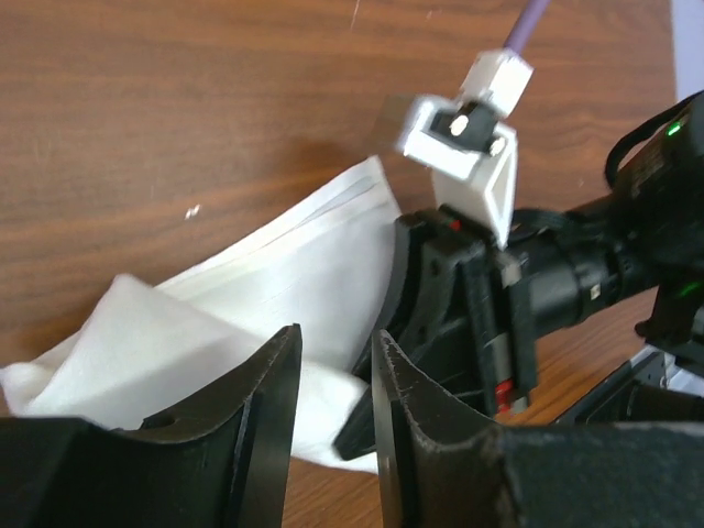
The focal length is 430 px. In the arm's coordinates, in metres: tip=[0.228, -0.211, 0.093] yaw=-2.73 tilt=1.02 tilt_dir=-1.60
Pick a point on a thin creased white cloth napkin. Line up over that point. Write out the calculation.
Thin creased white cloth napkin: at (314, 270)
Going straight down, the gripper lands at: (249, 321)
Gap right in the image ≈ 0.036 m
Gap up in the image ≈ 0.026 m
Image right, in the arm's axes = (cos(yaw), sin(yaw)) = (cos(-2.73), sin(-2.73)) = (-0.916, -0.400)
Image up, in the arm's axes = (-sin(yaw), cos(yaw)) = (0.400, -0.916)
Move = gap right · image right + gap up · image up = 0.036 · (-0.916, -0.400) + 0.026 · (0.400, -0.916) = (-0.023, -0.038) m
Target = tip + move = (0.228, -0.211) + (-0.023, -0.038) = (0.205, -0.249) m
Length of the move = √((-0.023)² + (-0.038)²) = 0.044 m
Lined up before moving (within 0.02 m)? 0.044 ≥ 0.02, so no
